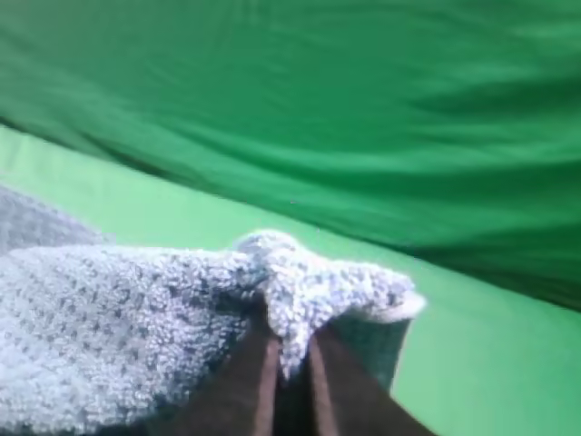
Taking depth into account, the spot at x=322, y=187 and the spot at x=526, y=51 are 23.8 centimeters apart.
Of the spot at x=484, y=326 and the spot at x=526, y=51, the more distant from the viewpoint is the spot at x=484, y=326.
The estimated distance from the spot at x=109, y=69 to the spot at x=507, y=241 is 43.6 centimeters.
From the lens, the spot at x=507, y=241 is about 44.9 centimeters away.
